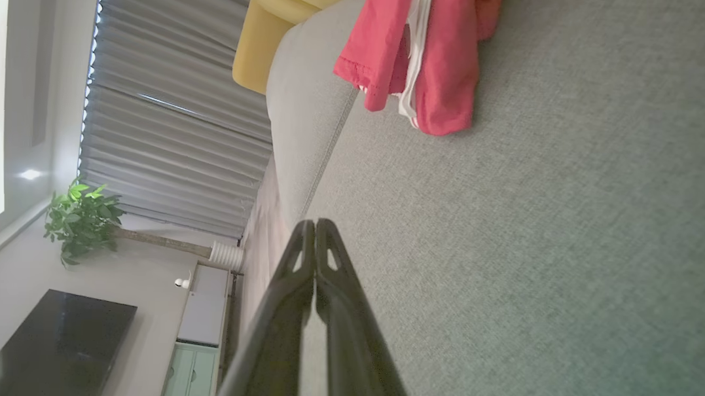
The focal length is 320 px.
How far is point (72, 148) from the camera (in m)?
3.504
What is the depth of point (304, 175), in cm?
66.8
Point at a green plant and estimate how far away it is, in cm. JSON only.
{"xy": [79, 217], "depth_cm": 311.3}
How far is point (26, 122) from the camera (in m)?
2.944
